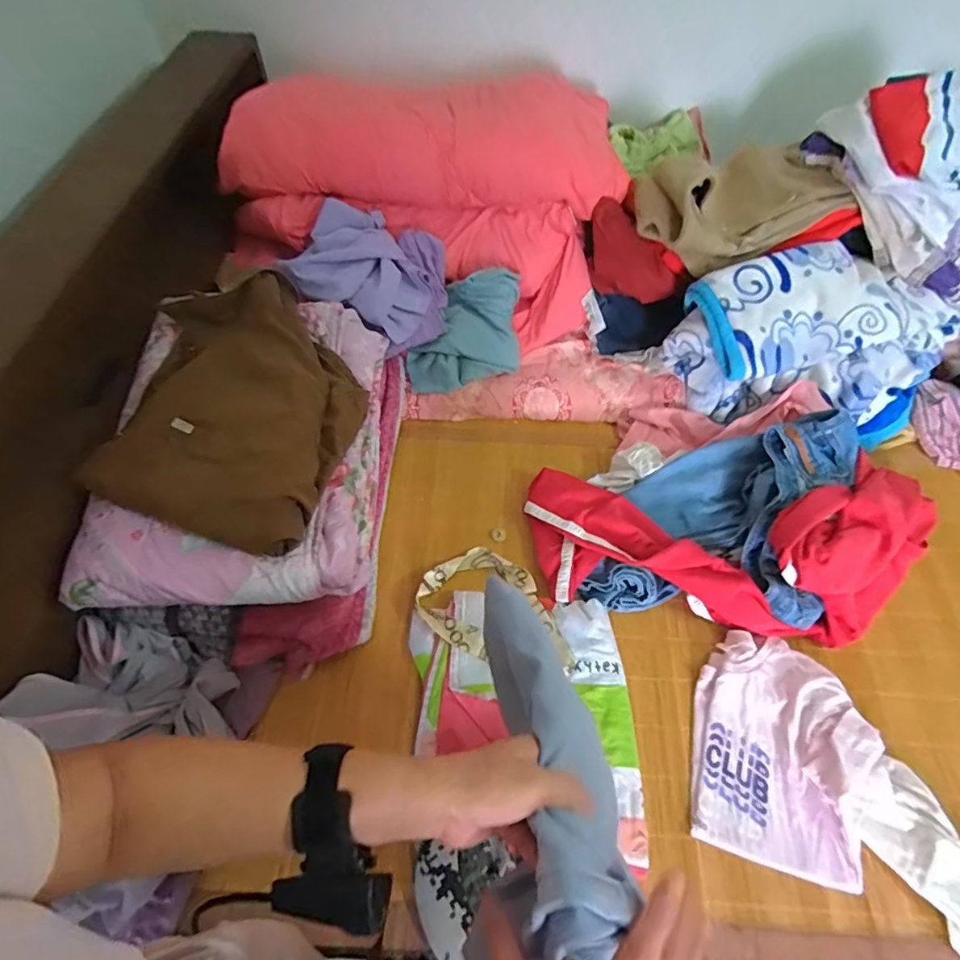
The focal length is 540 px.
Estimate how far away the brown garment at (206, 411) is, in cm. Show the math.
Opposite edges: (280, 274), (160, 522)
True size ≈ 37.7 cm
Apparent size = √((280 - 160)² + (522 - 274)²) = 276 px
Depth = focal length · true size / apparent size = 540 · 37.7 / 276 = 73.8 cm
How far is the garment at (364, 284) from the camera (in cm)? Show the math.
Opposite edges: (310, 232), (443, 322)
True size ≈ 29.7 cm
Apparent size = √((443 - 310)² + (322 - 232)²) = 161 px
Depth = focal length · true size / apparent size = 540 · 29.7 / 161 = 99.6 cm
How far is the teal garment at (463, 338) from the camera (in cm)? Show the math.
Opposite edges: (462, 279), (461, 387)
True size ≈ 20.4 cm
Apparent size = √((462 - 461)² + (387 - 279)²) = 108 px
Depth = focal length · true size / apparent size = 540 · 20.4 / 108 = 102.0 cm
